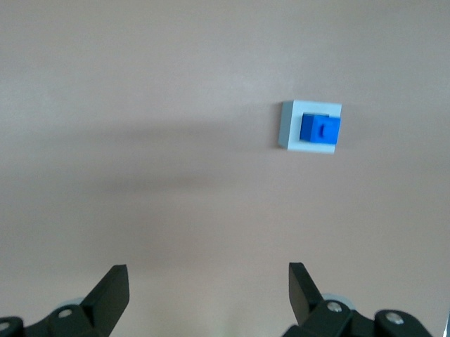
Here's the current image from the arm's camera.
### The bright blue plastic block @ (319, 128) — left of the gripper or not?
no

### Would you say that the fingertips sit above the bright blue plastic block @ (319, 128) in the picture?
No.

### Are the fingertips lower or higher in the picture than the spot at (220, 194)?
Lower.

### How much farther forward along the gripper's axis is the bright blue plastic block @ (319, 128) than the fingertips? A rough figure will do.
12 in.

